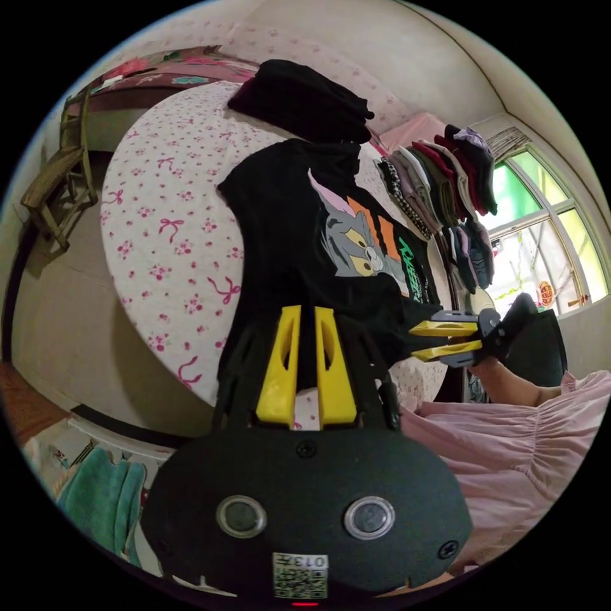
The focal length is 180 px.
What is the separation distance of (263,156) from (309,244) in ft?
0.629

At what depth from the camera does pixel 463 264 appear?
0.828 metres

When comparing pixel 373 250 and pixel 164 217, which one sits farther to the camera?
pixel 373 250

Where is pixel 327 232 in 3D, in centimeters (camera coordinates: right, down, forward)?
(3.6, -13.7, 29.8)

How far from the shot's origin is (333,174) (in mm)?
354

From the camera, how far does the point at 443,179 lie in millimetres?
450

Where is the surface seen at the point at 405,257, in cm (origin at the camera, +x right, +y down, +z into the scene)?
(30.4, -16.4, 49.3)

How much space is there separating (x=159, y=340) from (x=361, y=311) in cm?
27.8

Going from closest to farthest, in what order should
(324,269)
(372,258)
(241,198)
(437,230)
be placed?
(241,198) < (324,269) < (372,258) < (437,230)

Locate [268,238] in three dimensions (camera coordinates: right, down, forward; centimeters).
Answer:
(-5.2, -9.5, 22.5)

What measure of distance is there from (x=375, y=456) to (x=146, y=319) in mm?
200

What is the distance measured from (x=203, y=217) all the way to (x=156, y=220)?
0.196 ft

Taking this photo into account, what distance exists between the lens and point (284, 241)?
0.239 m

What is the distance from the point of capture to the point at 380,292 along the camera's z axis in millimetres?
325

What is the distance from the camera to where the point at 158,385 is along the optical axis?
128 mm

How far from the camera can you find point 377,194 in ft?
1.710

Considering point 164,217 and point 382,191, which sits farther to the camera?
point 382,191

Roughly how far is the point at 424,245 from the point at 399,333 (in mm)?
530

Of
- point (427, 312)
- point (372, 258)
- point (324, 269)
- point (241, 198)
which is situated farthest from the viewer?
point (427, 312)

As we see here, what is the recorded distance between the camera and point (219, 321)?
174 mm

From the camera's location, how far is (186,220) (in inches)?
6.63

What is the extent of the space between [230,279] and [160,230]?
0.103 m

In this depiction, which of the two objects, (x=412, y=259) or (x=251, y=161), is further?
(x=412, y=259)
